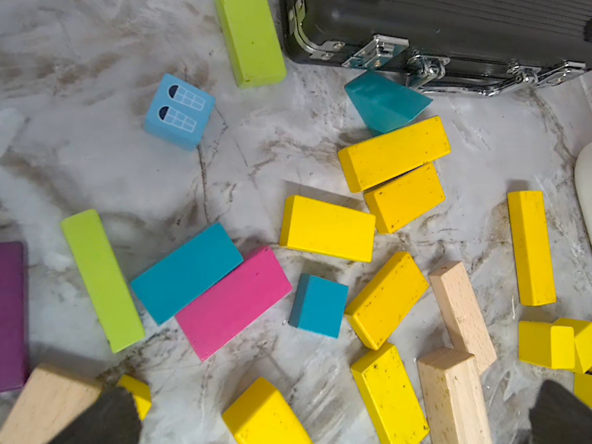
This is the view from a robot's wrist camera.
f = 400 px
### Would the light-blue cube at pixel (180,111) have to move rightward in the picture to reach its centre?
Yes.

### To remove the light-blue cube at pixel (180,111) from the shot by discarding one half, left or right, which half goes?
Left.

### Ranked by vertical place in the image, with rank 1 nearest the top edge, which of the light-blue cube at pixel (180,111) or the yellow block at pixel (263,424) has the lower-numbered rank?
The light-blue cube.

